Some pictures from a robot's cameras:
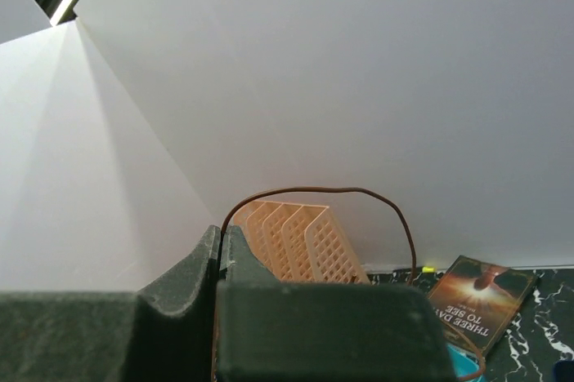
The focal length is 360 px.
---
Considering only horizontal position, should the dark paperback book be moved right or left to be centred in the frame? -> Left
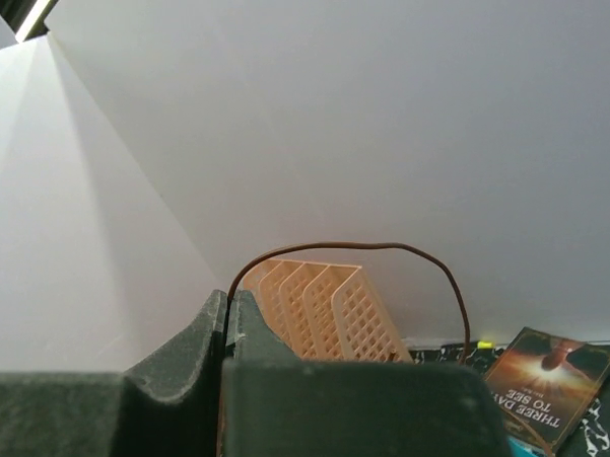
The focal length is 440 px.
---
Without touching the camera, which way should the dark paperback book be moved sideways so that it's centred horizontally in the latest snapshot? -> Left
